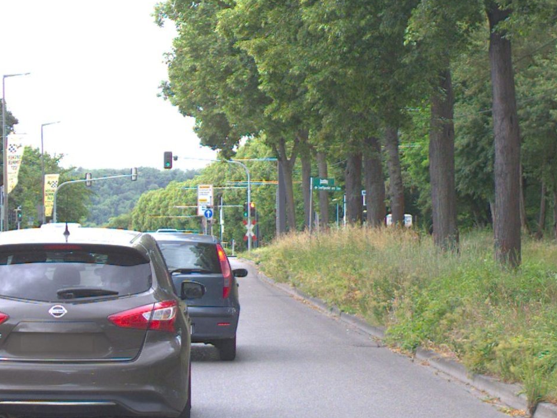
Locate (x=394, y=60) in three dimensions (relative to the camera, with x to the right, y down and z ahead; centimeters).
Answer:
(238, -303, 4164)

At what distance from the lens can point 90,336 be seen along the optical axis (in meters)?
13.0

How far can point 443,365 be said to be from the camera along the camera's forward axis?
23.4 m

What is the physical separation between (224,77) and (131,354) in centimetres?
4738

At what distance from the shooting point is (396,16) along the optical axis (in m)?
45.0

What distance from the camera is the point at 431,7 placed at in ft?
125

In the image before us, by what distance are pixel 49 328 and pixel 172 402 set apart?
93 cm

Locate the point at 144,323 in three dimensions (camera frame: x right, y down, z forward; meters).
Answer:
(-0.88, 0.75, 13.25)

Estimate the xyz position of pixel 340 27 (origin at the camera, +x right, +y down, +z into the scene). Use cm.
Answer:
(118, -343, 3858)

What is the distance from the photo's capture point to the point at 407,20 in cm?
3841

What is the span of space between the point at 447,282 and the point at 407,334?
1513mm

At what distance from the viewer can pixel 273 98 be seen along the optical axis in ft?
194

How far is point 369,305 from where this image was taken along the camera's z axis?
3538 centimetres

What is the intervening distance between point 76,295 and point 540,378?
5.13 meters

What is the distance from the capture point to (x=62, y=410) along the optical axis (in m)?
12.9

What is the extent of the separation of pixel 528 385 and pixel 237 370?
396cm

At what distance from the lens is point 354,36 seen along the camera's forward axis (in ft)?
134
